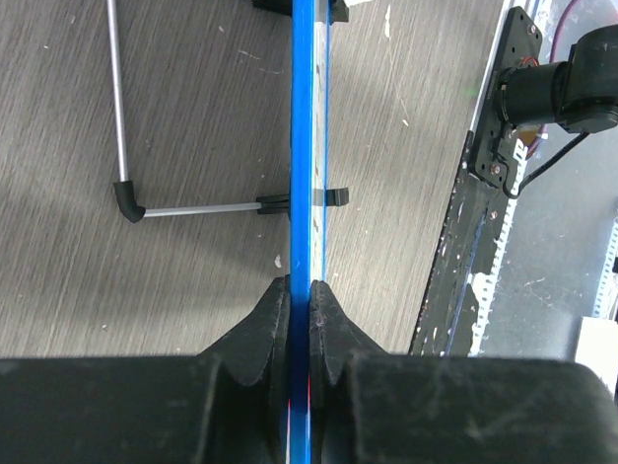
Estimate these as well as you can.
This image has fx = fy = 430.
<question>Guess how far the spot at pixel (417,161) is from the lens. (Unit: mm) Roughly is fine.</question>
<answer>Roughly 423mm</answer>
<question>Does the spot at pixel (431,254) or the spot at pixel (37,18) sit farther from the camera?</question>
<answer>The spot at pixel (431,254)</answer>
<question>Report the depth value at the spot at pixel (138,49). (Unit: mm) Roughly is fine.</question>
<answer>Roughly 257mm</answer>
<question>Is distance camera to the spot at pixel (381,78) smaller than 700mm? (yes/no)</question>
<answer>Yes</answer>
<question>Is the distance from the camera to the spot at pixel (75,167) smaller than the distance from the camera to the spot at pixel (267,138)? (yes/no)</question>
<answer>Yes</answer>
